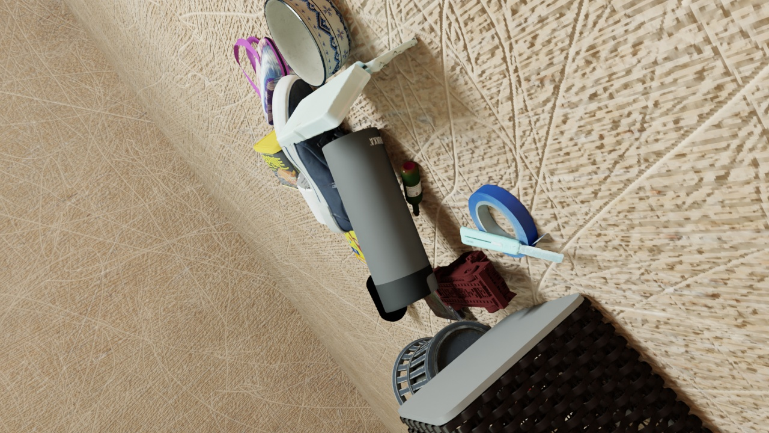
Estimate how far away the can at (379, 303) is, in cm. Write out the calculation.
Opposite edges: (366, 283), (404, 316)
Physical size across the line of sight ~ 10.6 cm
Apparent size = sqrt((404 - 366)**2 + (316 - 283)**2) = 50 px
Focal length ~ 550 px
Distance = focal length * physical size / apparent size = 550 * 10.6 / 50 = 116.6 cm
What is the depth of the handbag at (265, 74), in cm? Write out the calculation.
Opposite edges: (233, 46), (272, 124)
Physical size across the line of sight ~ 14.2 cm
Apparent size = sqrt((272 - 233)**2 + (124 - 46)**2) = 87 px
Distance = focal length * physical size / apparent size = 550 * 14.2 / 87 = 89.8 cm
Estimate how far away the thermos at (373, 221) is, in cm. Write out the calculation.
Opposite edges: (348, 133), (413, 302)
Physical size across the line of sight ~ 24.9 cm
Apparent size = sqrt((413 - 348)**2 + (302 - 133)**2) = 181 px
Distance = focal length * physical size / apparent size = 550 * 24.9 / 181 = 75.7 cm
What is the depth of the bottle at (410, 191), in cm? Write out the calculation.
Opposite edges: (407, 160), (418, 215)
Physical size across the line of sight ~ 7.8 cm
Apparent size = sqrt((418 - 407)**2 + (215 - 160)**2) = 56 px
Distance = focal length * physical size / apparent size = 550 * 7.8 / 56 = 76.6 cm
